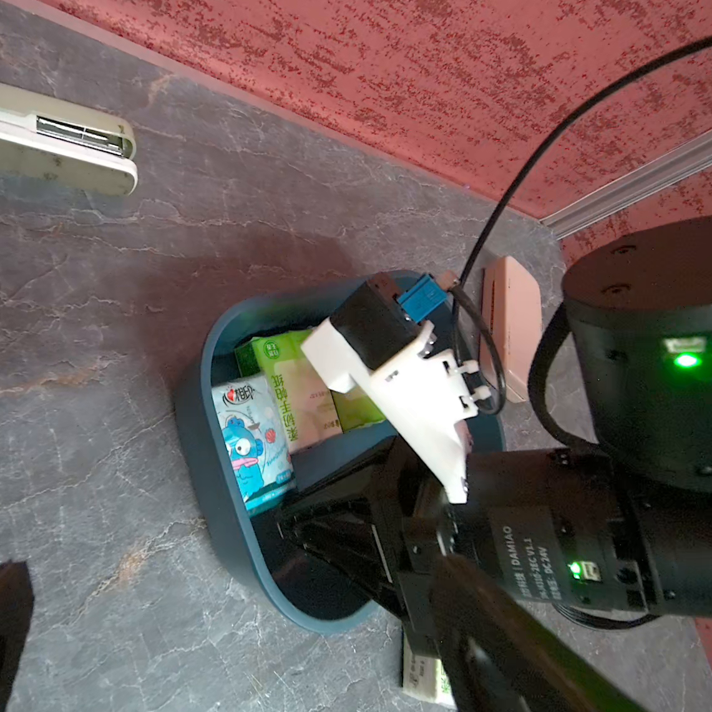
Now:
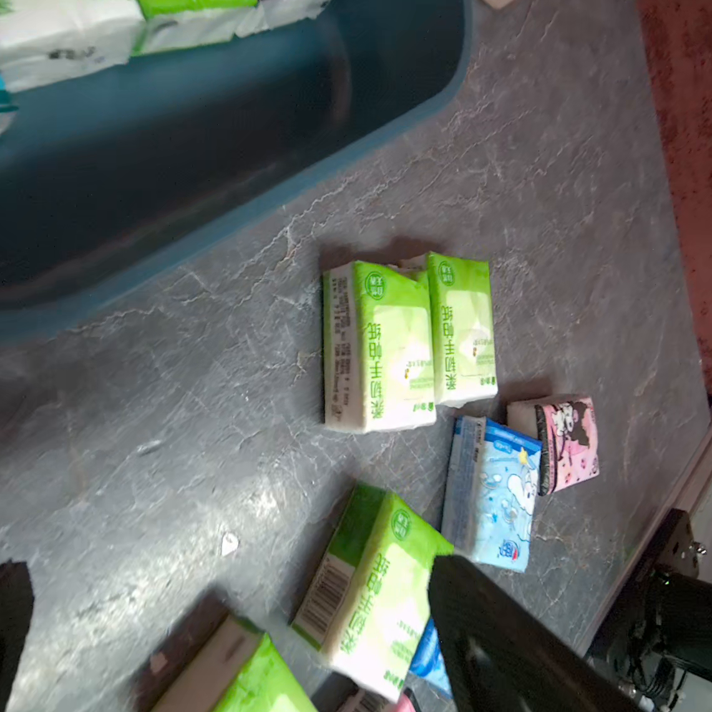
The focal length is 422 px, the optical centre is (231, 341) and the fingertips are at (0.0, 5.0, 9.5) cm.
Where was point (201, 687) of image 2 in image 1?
out of view
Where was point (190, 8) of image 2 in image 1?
[360, 425]
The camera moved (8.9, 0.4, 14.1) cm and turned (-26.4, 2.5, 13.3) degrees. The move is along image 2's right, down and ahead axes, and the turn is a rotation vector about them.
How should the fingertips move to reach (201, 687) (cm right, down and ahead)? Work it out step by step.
Match in image 1: out of view, so can't triangulate
Depth by eye: about 15.5 cm
Right of the camera: about -1.1 cm
Down from the camera: about 11.9 cm
From the fingertips = (right, down, depth) - fingertips = (-1.1, 11.9, 15.5) - (0.0, 5.0, 9.5) = (-1.1, 6.9, 6.0) cm
Between the fingers? no
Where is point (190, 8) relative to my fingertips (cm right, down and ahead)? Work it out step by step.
Match in image 1: (360, 425)
Lens distortion: small, but non-square pixels can throw off triangulation
Depth by eye: about 15.0 cm
Right of the camera: about -1.5 cm
Down from the camera: about -11.1 cm
From the fingertips = (right, down, depth) - fingertips = (-1.5, -11.1, 15.0) - (0.0, 5.0, 9.5) = (-1.5, -16.1, 5.5) cm
Between the fingers? no
